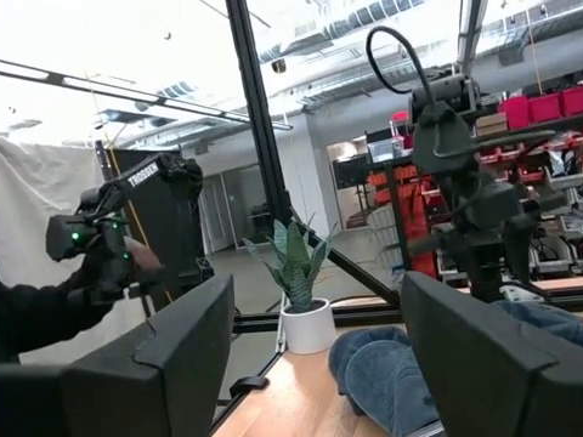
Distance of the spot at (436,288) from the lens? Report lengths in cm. 9.2
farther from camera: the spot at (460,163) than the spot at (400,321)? Nope
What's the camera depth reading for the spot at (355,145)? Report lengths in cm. 498.8
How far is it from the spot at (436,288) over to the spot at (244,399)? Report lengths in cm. 56.1
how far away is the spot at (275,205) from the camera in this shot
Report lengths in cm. 81.8
